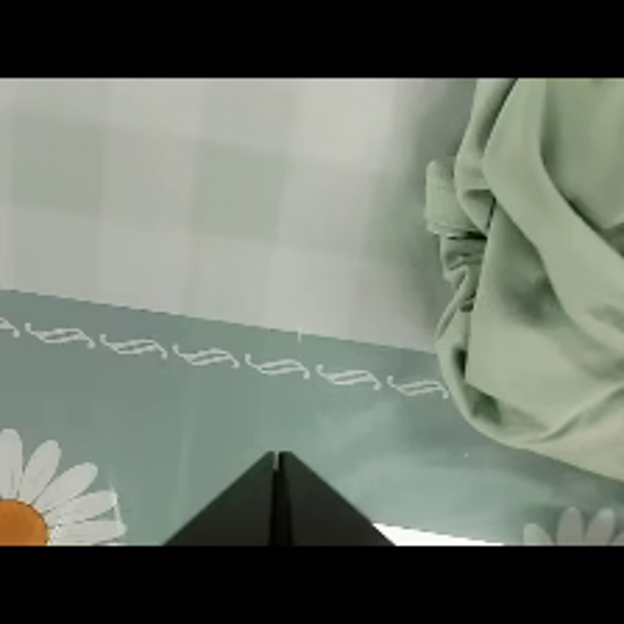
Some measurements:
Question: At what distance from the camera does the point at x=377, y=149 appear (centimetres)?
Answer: About 29.3 cm from the camera.

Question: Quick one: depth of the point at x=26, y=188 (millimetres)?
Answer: Roughly 295 mm.

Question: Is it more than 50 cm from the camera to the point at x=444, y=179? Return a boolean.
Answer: False

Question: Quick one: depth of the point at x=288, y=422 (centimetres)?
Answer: Somewhere near 34.4 cm.

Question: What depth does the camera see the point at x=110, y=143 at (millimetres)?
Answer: Close to 289 mm.

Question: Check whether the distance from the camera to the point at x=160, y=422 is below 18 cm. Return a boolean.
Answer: False

